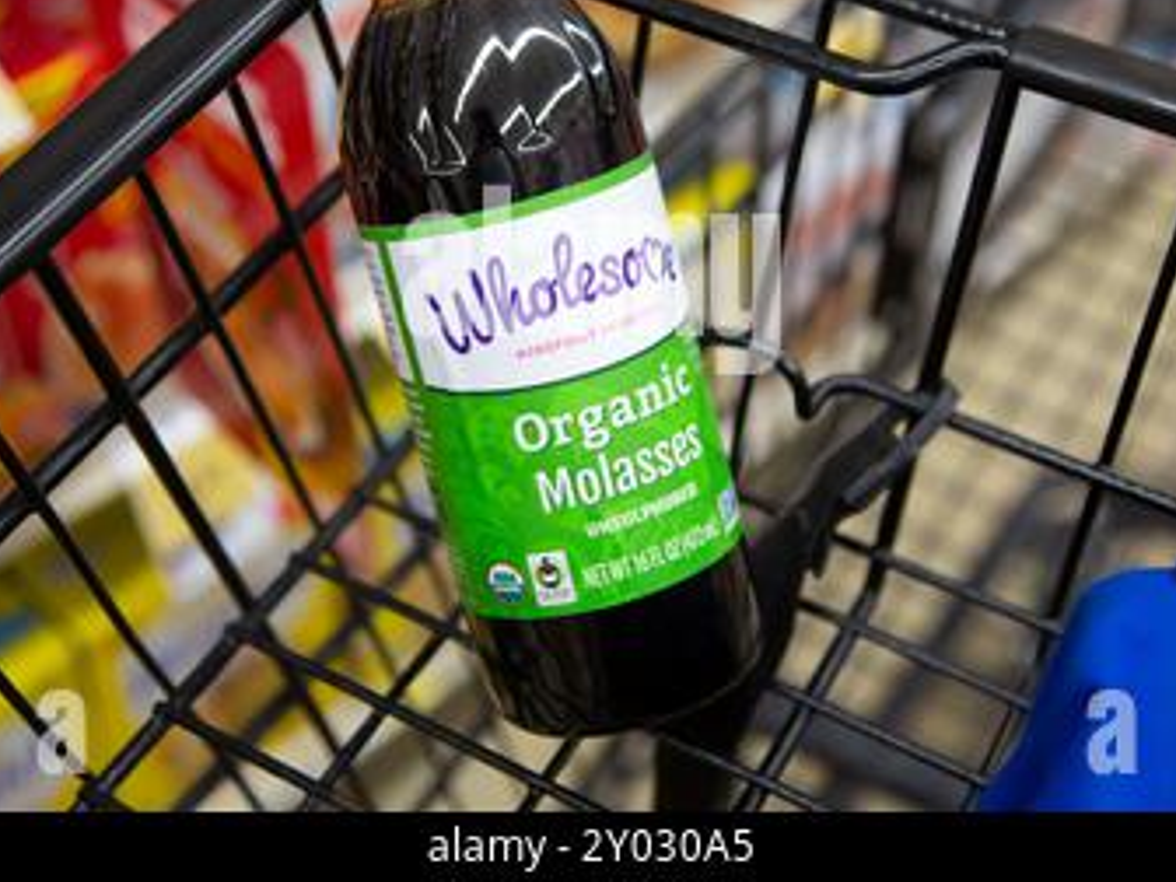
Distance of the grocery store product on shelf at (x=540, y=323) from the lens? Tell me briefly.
The grocery store product on shelf at (x=540, y=323) sits about 0.465 metres away.
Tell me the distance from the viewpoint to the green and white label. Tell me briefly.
Estimated at 0.471 metres.
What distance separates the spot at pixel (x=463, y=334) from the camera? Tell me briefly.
It's about 0.470 metres away.
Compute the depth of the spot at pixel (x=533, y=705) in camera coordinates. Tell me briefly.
That's 0.510 metres.
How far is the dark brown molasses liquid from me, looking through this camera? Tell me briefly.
Somewhere near 0.463 metres.
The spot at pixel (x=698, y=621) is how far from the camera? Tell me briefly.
I'd estimate 0.505 metres.
